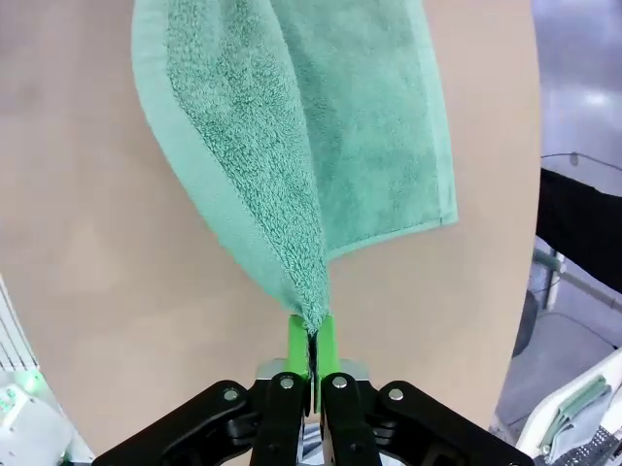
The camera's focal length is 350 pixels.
Query: Say the depth of the spot at <53, 36>. Roughly is fine. Reply in plain English.
Result: Maybe 20cm.
Query: Work out how far the spot at <415, 170> is from the camera's viewpoint. Roughly is fine. Reply in plain English.
Result: Approximately 31cm.
Query: The spot at <587, 348> is how far from the spot at <122, 96>? Roughly is fine. Reply in plain English.
Result: The distance is about 284cm.
Query: Who's farther from the camera here, the spot at <122, 96> or the spot at <587, 348>? Reply in plain English.
Result: The spot at <587, 348>, I'd say.
